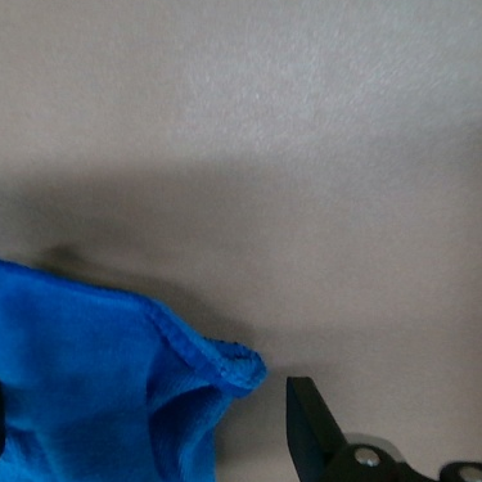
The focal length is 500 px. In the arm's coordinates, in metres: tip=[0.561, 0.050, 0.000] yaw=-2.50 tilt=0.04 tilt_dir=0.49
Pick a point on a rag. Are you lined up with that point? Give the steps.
Rag: pixel (77, 406)
Going straight down, the gripper lands at: (145, 390)
Error right in the image ≈ -0.017 m
Error up in the image ≈ 0.005 m (measured in the arm's xy plane; from this camera angle, the point appears below the landing spot)
Image right, in the arm's axes = (cos(yaw), sin(yaw)) = (cos(-2.50), sin(-2.50)) = (-0.801, -0.598)
Image up, in the arm's axes = (-sin(yaw), cos(yaw)) = (0.598, -0.801)
Move = error right * image right + error up * image up = -0.017 * (-0.801, -0.598) + 0.005 * (0.598, -0.801) = (0.017, 0.006) m
New position = tip + move = (0.561, 0.050) + (0.017, 0.006) = (0.578, 0.056) m
Length of the move = sqrt(0.017^2 + 0.006^2) = 0.018 m
Lined up (within 0.02 m)? 0.018 < 0.02, so yes
